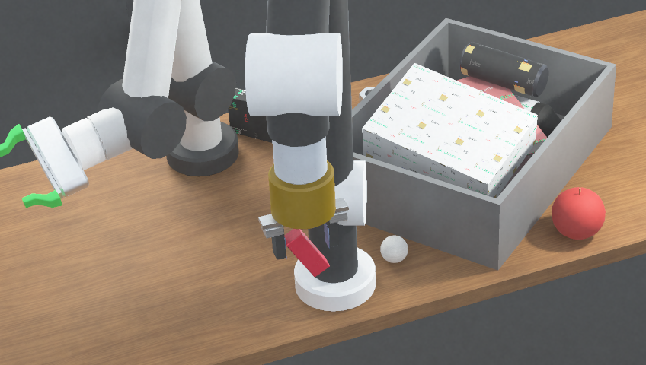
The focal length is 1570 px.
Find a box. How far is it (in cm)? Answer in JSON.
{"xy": [450, 132], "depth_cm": 229.8}
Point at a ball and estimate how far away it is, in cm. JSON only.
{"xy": [394, 249], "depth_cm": 225.1}
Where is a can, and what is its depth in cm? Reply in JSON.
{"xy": [503, 69], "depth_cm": 244.1}
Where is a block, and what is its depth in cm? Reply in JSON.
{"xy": [306, 252], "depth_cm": 179.3}
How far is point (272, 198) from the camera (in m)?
1.741
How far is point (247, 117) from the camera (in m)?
2.519
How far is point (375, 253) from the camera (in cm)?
229.6
